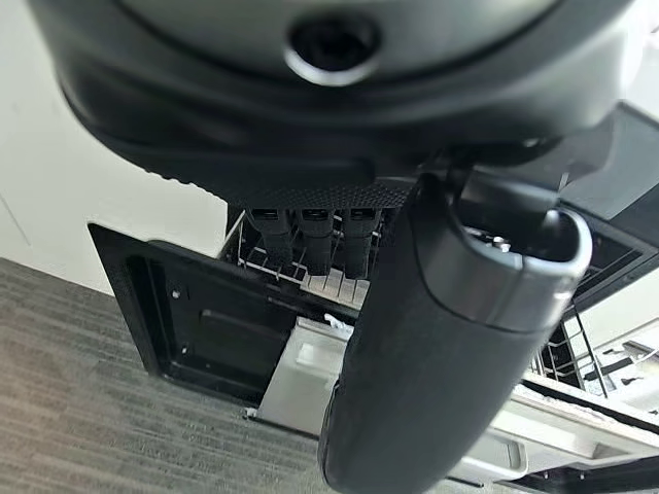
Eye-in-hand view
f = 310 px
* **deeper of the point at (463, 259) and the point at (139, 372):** The point at (139, 372).
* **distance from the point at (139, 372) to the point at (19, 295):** 0.31m.
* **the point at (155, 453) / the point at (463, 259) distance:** 0.75m.
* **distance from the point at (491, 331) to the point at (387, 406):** 0.04m.
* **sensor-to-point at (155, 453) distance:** 0.60m.
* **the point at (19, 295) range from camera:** 0.67m.
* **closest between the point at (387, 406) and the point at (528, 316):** The point at (528, 316).
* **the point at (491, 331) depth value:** 0.07m.
